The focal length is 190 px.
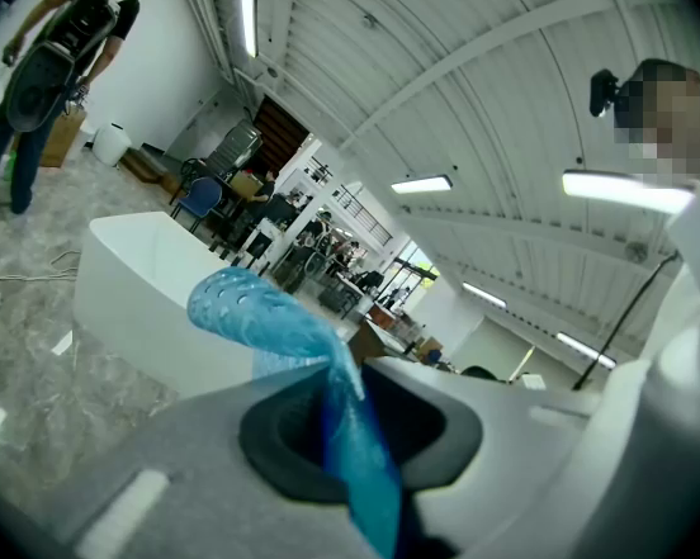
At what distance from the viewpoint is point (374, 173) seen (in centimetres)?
366.1

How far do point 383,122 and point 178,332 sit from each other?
3051 mm

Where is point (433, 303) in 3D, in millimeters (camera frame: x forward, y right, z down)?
(5869, 2657, 794)

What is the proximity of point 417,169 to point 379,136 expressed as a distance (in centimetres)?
77.5

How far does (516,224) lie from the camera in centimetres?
187.1

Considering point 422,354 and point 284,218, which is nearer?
point 284,218

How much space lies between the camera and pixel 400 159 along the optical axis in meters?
2.66

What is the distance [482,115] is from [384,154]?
1.86m

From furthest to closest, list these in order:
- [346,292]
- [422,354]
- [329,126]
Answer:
1. [422,354]
2. [346,292]
3. [329,126]

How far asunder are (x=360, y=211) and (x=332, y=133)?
2.50 m

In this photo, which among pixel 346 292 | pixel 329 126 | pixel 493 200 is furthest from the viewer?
pixel 346 292

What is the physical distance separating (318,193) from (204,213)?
7.088ft

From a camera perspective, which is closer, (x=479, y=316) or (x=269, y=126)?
(x=269, y=126)

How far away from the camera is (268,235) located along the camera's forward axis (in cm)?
308.3

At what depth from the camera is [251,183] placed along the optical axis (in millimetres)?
3096

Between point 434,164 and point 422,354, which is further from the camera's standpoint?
point 422,354

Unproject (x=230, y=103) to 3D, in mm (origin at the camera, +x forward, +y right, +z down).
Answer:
(3290, -3120, -4512)

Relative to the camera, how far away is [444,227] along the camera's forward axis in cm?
361.4

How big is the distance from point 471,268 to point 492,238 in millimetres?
1784

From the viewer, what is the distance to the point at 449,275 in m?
5.06

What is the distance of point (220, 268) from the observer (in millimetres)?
1203

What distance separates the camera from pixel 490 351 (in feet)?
15.64

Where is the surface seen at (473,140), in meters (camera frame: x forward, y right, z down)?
(1.460, 1.269, -1.400)
